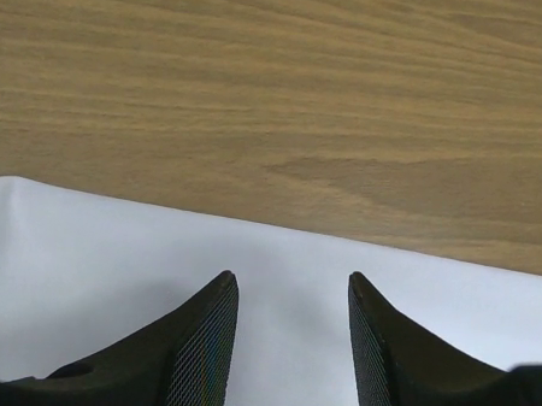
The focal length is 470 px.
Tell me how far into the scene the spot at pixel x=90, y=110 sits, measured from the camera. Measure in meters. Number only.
0.190
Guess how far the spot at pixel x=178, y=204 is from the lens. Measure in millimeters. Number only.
193
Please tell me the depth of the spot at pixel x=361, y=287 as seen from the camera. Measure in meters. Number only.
0.123
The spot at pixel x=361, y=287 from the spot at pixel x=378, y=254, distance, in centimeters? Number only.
9.2
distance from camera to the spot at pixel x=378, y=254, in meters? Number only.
0.212
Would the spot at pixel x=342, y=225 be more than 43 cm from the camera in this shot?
no
